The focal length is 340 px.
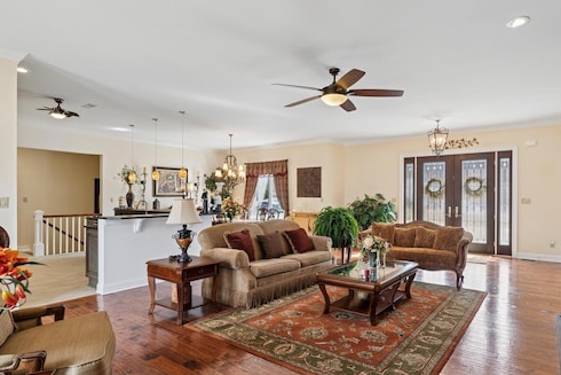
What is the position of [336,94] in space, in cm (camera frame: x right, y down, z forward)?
(61, -99, 360)

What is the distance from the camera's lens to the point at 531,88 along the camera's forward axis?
4405mm

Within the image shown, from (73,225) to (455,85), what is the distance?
819 centimetres

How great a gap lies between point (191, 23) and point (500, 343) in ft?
13.0

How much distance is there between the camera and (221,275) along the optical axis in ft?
13.5

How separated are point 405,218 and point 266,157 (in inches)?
177

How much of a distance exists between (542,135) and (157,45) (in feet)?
22.8

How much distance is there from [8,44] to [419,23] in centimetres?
397

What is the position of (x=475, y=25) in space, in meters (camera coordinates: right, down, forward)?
(1.73, -1.42, 2.88)

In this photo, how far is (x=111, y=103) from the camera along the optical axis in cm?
572

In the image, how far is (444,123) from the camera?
6.50 meters

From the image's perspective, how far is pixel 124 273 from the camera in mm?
4936

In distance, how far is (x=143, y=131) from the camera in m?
8.04

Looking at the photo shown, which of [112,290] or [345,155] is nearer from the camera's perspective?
[112,290]

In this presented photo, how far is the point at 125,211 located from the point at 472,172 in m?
7.45

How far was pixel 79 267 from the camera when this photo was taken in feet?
21.0

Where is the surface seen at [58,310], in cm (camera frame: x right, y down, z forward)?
(-153, 86, 245)

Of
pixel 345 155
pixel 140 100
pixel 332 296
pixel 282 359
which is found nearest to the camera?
pixel 282 359

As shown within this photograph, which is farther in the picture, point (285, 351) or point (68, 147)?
point (68, 147)

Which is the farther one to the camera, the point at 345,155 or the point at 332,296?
the point at 345,155

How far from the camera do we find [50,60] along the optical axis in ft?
13.1

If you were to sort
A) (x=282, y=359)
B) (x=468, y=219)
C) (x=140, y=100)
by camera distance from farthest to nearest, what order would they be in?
(x=468, y=219) > (x=140, y=100) > (x=282, y=359)

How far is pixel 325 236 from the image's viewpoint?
5.61 metres
